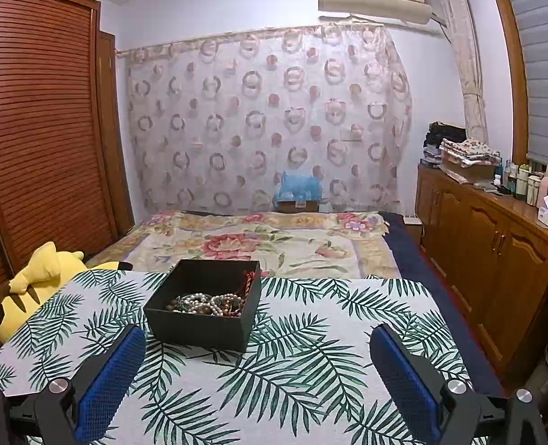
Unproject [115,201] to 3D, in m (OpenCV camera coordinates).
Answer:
(-0.894, -0.138, 1.402)

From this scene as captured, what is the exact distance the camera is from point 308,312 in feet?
1.231

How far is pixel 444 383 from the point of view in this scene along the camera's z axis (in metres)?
0.061

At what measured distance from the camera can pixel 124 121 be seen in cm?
212.4

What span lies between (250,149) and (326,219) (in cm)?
97.4

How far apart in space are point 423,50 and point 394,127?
762 millimetres

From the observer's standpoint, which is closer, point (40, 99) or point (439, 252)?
point (40, 99)

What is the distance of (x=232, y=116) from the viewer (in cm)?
206.9

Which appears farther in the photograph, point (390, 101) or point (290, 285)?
point (390, 101)

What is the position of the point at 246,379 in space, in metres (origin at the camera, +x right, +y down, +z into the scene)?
(-0.028, 0.171, 0.270)

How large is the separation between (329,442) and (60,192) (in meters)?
1.317

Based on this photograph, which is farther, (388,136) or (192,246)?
(388,136)

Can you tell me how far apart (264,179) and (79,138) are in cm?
143.7

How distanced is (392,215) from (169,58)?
207.4 centimetres

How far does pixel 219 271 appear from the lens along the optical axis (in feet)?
1.350

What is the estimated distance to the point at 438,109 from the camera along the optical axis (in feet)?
6.083

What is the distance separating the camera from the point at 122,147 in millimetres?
2191

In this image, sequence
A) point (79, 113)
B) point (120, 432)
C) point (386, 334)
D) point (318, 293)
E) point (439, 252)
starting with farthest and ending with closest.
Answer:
point (439, 252) → point (79, 113) → point (318, 293) → point (120, 432) → point (386, 334)

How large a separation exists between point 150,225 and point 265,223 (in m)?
0.645

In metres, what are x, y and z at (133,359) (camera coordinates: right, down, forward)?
(-0.056, 0.054, 0.091)

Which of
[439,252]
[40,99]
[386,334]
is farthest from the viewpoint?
[439,252]

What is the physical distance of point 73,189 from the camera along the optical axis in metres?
1.059

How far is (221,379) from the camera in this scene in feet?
0.882
